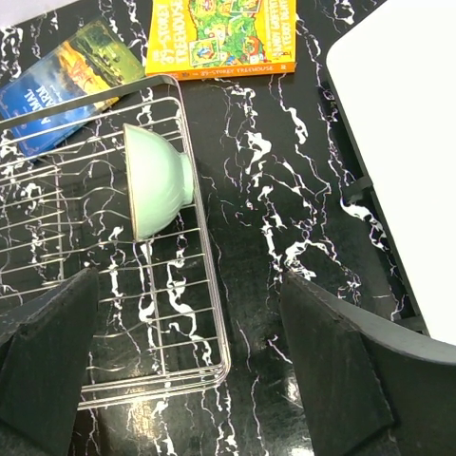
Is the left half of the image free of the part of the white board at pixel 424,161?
yes
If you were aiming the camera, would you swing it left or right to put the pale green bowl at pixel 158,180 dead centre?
left
